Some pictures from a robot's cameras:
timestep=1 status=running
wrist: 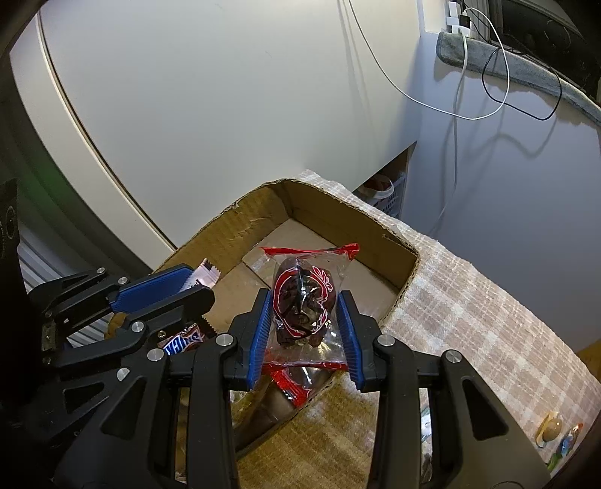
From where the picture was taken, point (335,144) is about 0.363 m away.
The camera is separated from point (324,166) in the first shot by 0.376 m.
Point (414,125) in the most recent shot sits 0.497 m from the camera.
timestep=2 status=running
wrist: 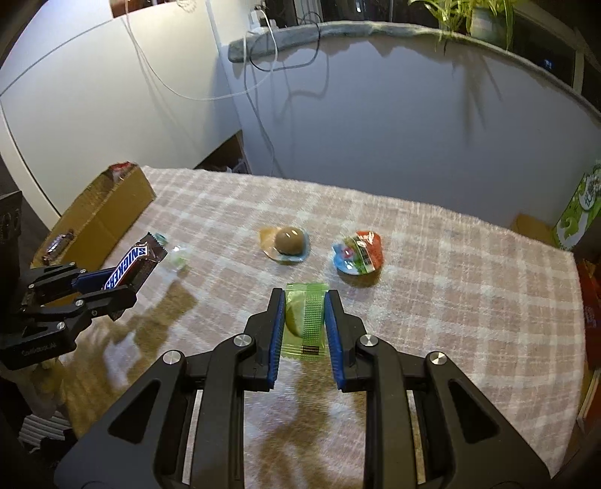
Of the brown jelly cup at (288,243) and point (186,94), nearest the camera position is the brown jelly cup at (288,243).
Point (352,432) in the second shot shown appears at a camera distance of 0.106 m.
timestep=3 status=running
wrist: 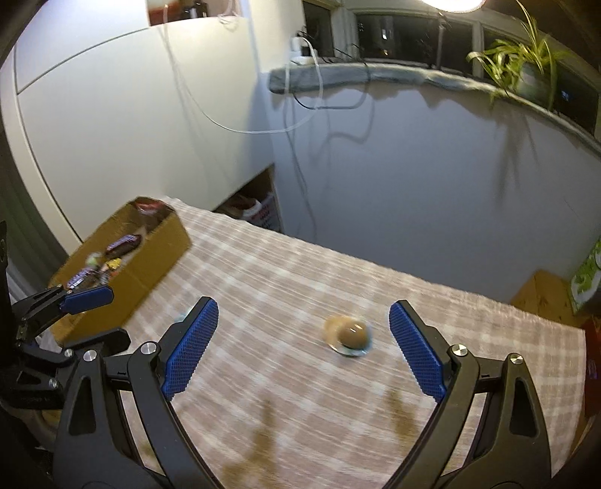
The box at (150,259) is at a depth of 0.250 m.
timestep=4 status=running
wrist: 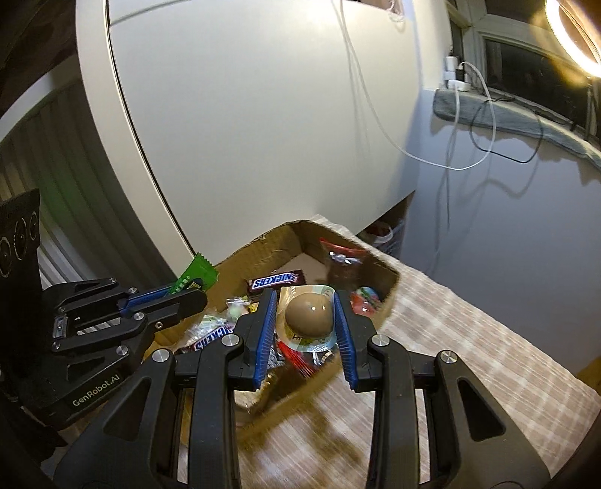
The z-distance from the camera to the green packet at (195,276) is 0.148 m.
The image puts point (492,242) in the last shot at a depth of 0.493 m.
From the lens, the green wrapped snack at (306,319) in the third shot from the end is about 0.118 m away.
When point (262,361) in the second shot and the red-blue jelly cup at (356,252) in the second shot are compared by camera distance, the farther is the red-blue jelly cup at (356,252) in the second shot.
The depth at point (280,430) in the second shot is 0.113 m.
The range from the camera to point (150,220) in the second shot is 0.276 m.
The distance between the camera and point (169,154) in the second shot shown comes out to 0.522 m.
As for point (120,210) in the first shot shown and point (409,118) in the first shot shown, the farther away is point (409,118) in the first shot shown.
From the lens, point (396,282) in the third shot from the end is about 0.171 m away.
